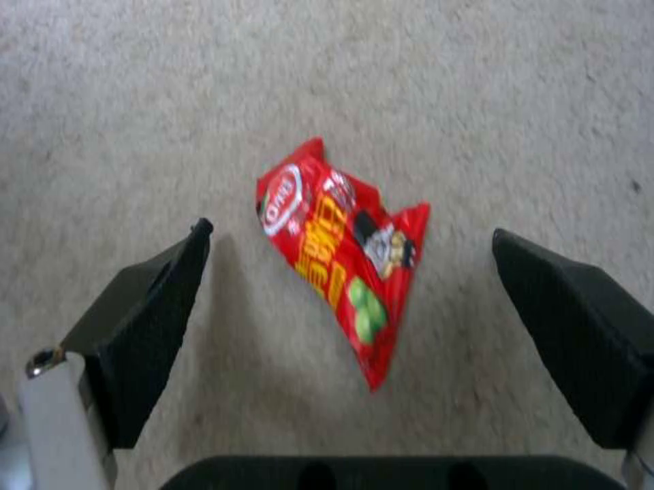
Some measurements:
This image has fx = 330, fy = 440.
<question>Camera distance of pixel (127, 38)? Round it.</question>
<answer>Looks like 15 cm.</answer>
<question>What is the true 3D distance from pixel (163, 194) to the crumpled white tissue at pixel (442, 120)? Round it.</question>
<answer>I'd need a view that shows the crumpled white tissue, and this one doesn't.</answer>
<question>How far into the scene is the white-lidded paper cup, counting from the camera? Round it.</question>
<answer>No white-lidded paper cup in view, so I can't say.</answer>
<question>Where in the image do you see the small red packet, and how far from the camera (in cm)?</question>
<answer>(345, 273), 11 cm</answer>
